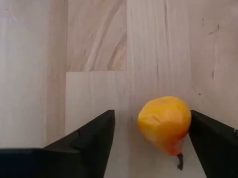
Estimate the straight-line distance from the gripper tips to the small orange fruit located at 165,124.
About 2.7 centimeters
